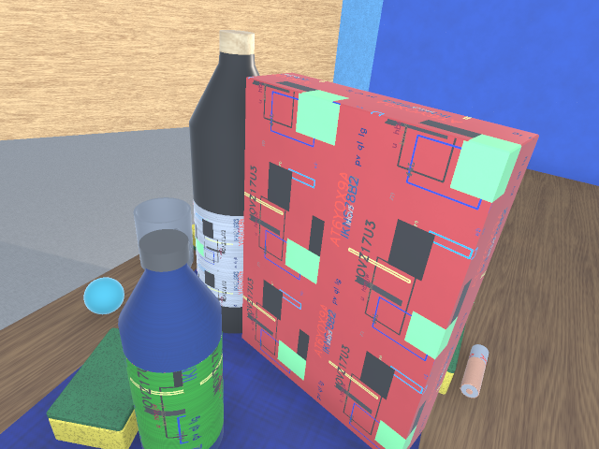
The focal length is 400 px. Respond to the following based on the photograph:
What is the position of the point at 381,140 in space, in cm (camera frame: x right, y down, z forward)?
(5.1, -5.2, 24.8)

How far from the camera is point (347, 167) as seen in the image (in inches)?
10.73

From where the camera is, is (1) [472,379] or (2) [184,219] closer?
(1) [472,379]

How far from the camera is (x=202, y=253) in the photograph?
0.418m

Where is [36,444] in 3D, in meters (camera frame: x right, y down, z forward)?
(-0.220, 0.184, 0.334)

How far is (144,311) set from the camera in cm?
25.5

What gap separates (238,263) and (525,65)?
919 mm

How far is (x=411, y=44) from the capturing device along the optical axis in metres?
1.070

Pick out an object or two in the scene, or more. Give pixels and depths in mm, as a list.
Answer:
- box (368, 242): 281 mm
- bottle (173, 349): 256 mm
- sponge (97, 400): 334 mm
- ball (104, 296): 450 mm

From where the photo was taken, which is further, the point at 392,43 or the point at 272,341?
the point at 392,43

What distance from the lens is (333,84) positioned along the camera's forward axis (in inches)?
12.37

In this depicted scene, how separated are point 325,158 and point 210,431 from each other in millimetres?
233

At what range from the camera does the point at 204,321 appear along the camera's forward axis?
0.268 meters

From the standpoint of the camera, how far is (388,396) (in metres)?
0.318

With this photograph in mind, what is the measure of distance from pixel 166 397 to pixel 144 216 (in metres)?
0.327

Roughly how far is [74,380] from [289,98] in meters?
0.302

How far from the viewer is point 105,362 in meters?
0.367

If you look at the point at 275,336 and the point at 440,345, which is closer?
the point at 440,345
